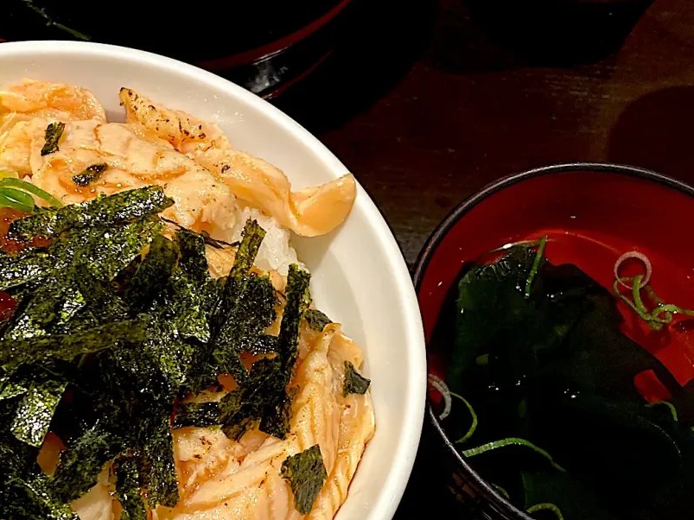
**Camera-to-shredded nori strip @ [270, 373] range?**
Depth: 28.5 cm.

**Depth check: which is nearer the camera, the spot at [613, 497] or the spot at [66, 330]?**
The spot at [66, 330] is closer.

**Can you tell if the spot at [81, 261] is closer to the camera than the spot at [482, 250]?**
Yes.

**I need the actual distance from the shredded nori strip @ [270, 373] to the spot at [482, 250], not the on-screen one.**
It comes to 10.5 cm.

